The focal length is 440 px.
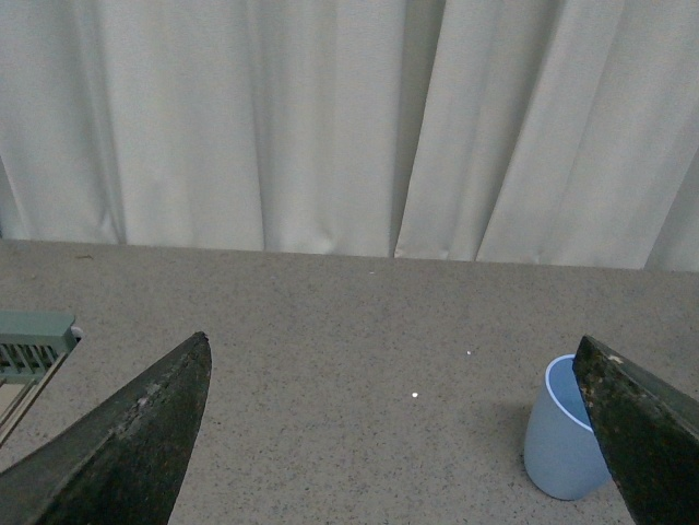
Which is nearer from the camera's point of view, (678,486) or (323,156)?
(678,486)

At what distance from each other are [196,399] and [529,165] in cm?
58.4

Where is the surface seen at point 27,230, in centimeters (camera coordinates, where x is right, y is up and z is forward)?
(-47.9, 5.8, 64.3)

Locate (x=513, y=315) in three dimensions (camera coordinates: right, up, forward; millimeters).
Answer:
(215, -60, 567)

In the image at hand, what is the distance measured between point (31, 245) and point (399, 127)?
1.840ft

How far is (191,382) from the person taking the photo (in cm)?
8.8

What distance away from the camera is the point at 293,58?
1.716ft

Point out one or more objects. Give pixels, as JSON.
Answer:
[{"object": "blue cup", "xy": [561, 441]}]

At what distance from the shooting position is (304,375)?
0.456 metres

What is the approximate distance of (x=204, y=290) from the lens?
57.3 centimetres

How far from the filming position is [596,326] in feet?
1.833

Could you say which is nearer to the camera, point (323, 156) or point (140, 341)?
point (140, 341)

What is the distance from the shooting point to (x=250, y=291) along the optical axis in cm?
57.6

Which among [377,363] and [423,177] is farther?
[423,177]

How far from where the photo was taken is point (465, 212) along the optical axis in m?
0.638

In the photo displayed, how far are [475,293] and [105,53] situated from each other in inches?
21.80

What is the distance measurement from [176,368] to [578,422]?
0.992 ft

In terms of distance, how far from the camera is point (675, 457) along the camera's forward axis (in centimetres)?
7.2
